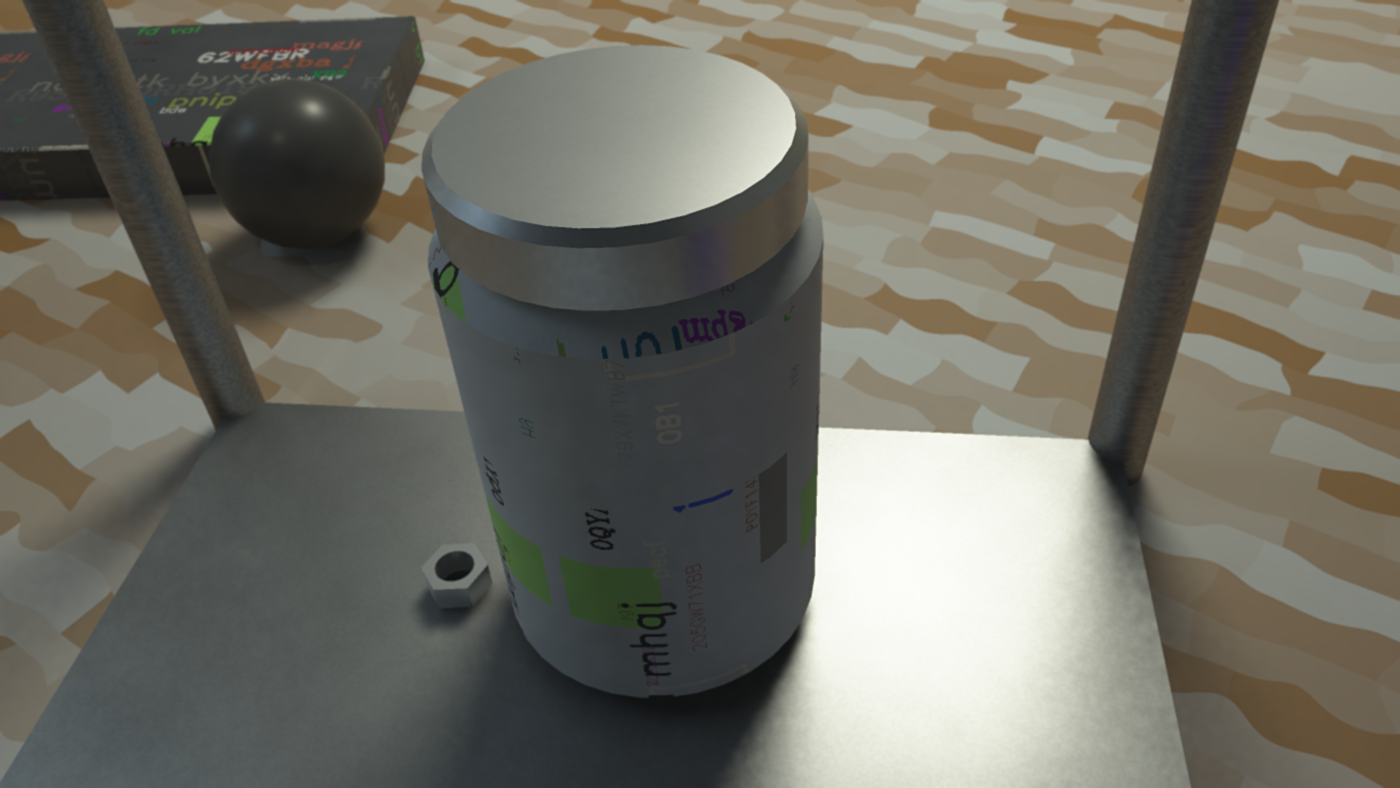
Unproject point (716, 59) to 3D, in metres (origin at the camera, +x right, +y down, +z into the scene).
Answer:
(0.003, -0.057, 0.200)

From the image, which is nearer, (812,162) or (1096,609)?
(1096,609)

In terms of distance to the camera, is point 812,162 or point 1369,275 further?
point 812,162

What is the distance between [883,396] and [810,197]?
12.3 cm

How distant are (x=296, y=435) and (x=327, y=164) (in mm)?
93

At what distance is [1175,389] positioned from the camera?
312 millimetres

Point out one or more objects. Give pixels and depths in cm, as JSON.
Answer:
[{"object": "nut", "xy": [451, 564], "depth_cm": 26.4}]

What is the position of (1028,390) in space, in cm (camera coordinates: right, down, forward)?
(8.8, -0.1, 31.5)

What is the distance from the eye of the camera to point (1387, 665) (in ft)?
0.81

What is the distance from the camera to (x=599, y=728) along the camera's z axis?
0.23 m

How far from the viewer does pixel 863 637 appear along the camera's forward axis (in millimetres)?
247

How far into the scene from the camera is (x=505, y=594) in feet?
0.85

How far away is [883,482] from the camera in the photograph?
280 mm

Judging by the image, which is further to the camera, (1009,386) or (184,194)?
(184,194)

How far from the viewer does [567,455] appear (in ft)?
0.62

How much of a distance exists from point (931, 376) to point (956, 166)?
0.365 ft

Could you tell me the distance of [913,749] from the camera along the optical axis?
0.744 feet

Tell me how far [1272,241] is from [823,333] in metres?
0.14
